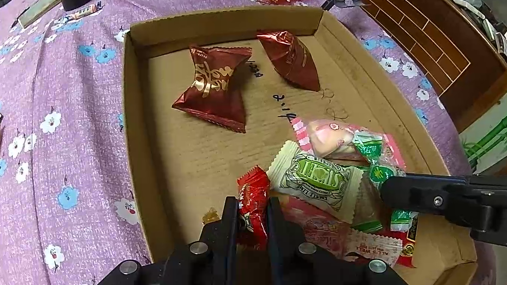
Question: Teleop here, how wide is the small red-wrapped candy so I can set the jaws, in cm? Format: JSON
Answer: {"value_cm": 1.4}

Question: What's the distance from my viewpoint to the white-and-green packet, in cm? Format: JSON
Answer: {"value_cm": 12.1}

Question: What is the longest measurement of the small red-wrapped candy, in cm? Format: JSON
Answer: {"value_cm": 4.2}

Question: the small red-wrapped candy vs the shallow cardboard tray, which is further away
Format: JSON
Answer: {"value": "shallow cardboard tray"}

